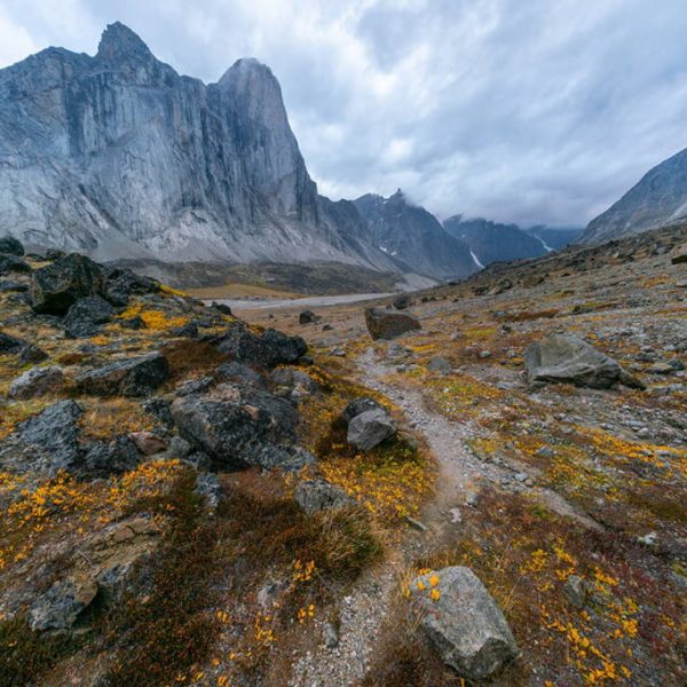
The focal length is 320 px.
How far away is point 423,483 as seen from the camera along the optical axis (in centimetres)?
978

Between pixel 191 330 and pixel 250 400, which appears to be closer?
pixel 250 400

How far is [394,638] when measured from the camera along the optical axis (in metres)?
5.39

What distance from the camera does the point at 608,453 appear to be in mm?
10508

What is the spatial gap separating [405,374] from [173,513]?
17688mm

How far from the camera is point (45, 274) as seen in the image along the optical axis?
21.6 meters

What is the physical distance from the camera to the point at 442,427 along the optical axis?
14.1m

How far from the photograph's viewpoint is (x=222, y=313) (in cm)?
3753

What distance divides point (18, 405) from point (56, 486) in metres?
5.12

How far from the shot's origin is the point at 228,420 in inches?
378

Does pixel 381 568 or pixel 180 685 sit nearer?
pixel 180 685

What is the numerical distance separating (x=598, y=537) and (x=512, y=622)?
3447 mm

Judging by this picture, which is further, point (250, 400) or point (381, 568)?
point (250, 400)

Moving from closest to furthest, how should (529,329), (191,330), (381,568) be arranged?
(381,568), (191,330), (529,329)

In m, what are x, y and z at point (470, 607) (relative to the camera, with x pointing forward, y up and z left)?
(5.39, -4.51, -2.16)

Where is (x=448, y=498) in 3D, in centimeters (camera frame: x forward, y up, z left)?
(931, -458, -309)

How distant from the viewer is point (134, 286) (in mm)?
30484

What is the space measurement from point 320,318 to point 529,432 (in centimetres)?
6294

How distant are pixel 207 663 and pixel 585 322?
31.0m

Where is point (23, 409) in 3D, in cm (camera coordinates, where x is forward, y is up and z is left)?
(1020, -213, 1034)

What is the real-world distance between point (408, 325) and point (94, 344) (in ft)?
103

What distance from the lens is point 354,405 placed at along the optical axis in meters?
13.4

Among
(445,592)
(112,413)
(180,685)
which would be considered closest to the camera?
(180,685)
